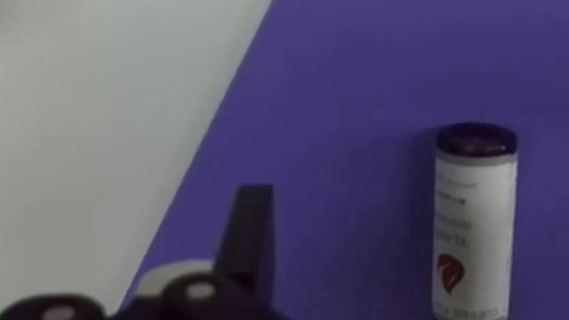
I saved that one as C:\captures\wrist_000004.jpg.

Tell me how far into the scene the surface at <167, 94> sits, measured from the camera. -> Somewhere near 26.0 cm.
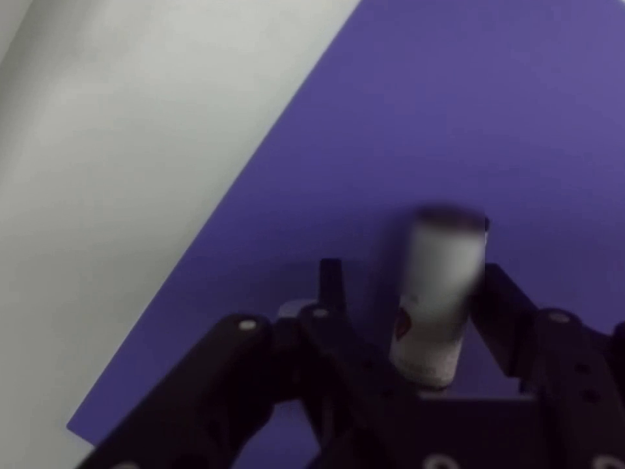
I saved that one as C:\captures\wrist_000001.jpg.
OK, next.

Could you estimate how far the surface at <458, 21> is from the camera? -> About 15.9 cm from the camera.
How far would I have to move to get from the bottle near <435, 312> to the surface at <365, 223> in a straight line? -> Roughly 4.2 cm.
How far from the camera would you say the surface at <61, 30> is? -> Depth: 17.7 cm.
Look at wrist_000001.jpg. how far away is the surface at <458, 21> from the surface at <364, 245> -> Around 8.4 cm.
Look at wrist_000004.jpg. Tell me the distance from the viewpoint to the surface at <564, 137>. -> 24.3 cm.
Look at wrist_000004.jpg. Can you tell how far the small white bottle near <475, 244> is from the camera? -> Its depth is about 23.7 cm.
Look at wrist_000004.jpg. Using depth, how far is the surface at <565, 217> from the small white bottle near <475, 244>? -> ~3.7 cm
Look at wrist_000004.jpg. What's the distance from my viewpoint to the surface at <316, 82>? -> Estimated at 24.9 cm.
